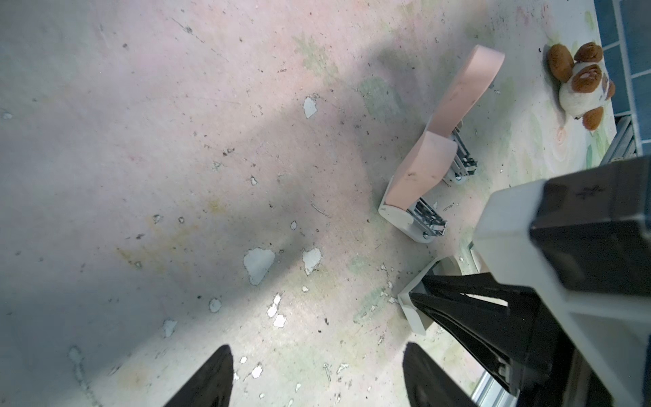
My fingers reach the pink stapler once I move 58 millimeters to the right, 64 millimeters up and 46 millimeters forward.
The brown-and-white plush toy sits 417 millimeters from the gripper's fingertips.
